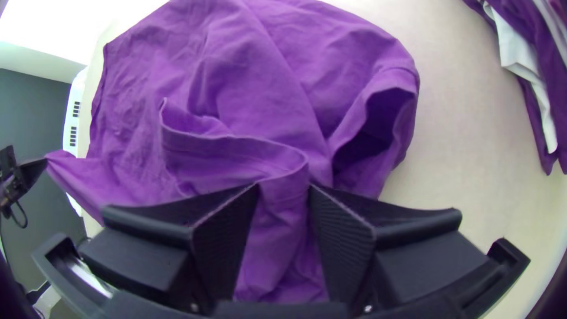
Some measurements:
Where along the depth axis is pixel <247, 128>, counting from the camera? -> 12.3 cm
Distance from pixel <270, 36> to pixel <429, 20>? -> 15.4 cm
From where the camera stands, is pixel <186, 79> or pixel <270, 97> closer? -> Pixel <270, 97>
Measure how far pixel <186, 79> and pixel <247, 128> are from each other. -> 11.5 cm
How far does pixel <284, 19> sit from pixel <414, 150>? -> 14.3 cm
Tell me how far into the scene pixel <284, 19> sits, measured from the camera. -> 13.4 cm
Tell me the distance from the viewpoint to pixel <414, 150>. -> 13.7 cm
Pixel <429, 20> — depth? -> 13.3 cm
